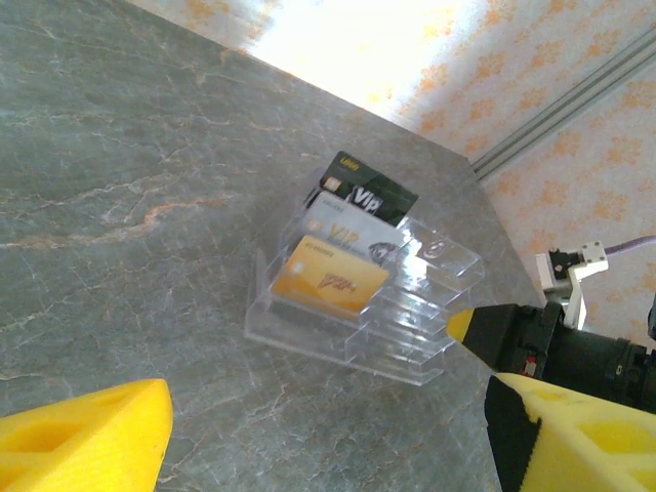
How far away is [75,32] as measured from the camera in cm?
36.1

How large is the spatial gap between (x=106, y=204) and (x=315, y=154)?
10.46 inches

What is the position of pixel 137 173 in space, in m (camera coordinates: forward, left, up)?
(0.324, 0.150, 0.059)

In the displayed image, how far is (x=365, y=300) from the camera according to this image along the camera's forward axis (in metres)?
0.36

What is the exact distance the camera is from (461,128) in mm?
757

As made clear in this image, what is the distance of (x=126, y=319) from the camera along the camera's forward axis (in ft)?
0.86

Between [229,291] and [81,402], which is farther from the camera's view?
[229,291]

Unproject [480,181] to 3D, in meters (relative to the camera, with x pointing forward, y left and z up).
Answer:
(0.862, -0.337, 0.139)

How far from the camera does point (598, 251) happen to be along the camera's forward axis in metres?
0.33

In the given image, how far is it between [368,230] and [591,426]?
0.26 metres

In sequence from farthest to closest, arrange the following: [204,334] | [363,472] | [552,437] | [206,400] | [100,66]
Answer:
[100,66] > [363,472] > [204,334] > [206,400] > [552,437]

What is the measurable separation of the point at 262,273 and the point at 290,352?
7.2cm

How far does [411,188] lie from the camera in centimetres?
61.1

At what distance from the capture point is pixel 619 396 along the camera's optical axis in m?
0.28

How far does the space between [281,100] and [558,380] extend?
16.76 inches

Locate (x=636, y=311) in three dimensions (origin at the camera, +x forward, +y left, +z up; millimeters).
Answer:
(631, -495, -101)

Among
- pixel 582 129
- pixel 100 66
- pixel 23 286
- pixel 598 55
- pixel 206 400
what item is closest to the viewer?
pixel 23 286

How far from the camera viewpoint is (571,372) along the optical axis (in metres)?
0.30

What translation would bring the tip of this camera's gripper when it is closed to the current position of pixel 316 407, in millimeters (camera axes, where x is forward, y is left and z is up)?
(221, 7, -91)

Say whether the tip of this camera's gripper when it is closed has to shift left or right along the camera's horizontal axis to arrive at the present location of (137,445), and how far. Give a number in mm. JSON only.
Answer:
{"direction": "left", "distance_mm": 38}

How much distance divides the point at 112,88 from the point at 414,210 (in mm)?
400

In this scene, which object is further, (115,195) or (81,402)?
(115,195)

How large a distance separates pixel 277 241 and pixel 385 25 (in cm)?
35.7

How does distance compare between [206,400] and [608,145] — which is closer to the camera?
[206,400]

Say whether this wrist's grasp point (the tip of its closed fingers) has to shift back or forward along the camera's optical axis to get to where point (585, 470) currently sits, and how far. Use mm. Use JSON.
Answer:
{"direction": "back", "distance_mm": 36}

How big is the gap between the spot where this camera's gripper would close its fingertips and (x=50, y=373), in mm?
203

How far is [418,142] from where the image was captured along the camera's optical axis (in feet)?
2.36
